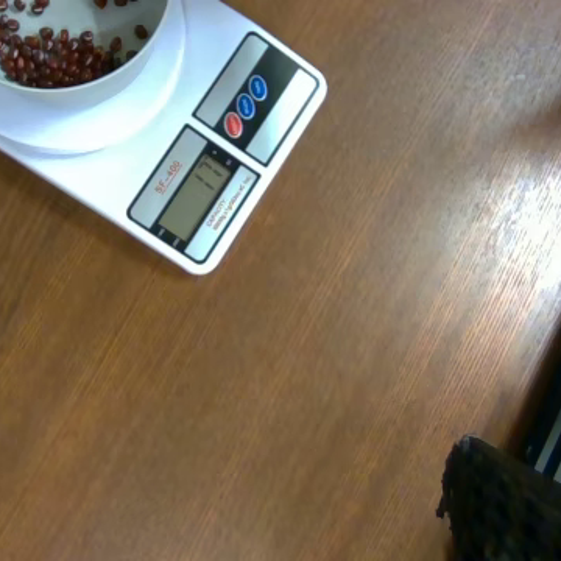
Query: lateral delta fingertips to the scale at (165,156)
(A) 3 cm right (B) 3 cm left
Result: B
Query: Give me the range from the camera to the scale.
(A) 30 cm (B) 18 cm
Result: A
